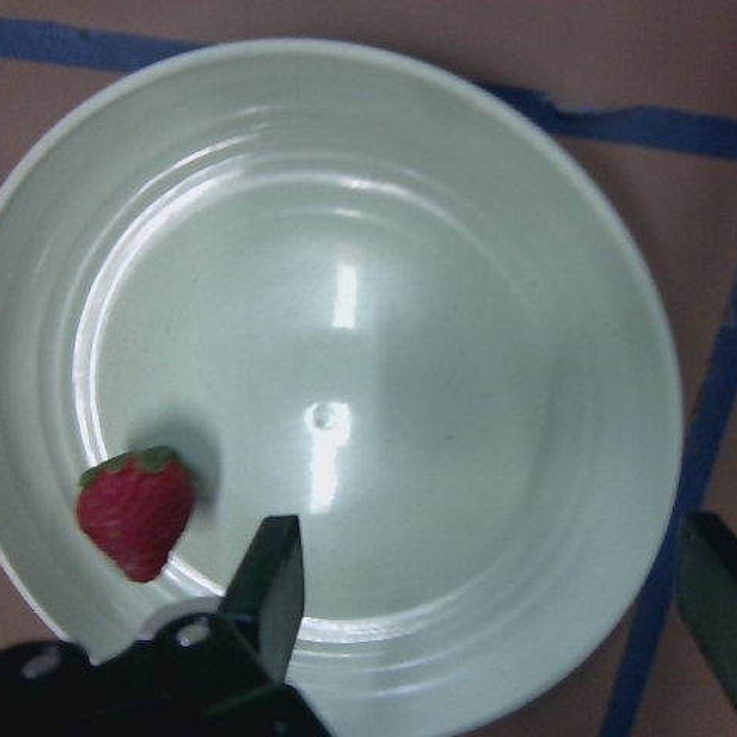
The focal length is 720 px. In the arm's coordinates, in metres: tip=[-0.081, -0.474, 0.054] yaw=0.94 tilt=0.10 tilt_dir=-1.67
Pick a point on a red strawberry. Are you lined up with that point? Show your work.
Red strawberry: pixel (137, 495)
Spot straight below the gripper: (496, 458)
Offset right in the picture: about -0.099 m
Offset up in the picture: about -0.007 m
Picture right, in the arm's axes = (cos(yaw), sin(yaw)) = (cos(0.94), sin(0.94)) = (0.590, 0.808)
Picture up, in the arm's axes = (-sin(yaw), cos(yaw)) = (-0.808, 0.590)
Move = offset right * picture right + offset up * picture up = -0.099 * (0.590, 0.808) + (-0.007) * (-0.808, 0.590) = (-0.053, -0.084) m
Goal = tip + move = (-0.081, -0.474) + (-0.053, -0.084) = (-0.134, -0.558) m
Length of the move = sqrt((-0.053)^2 + (-0.084)^2) = 0.099 m
Lined up (within 0.02 m)? 0.099 >= 0.02, so no
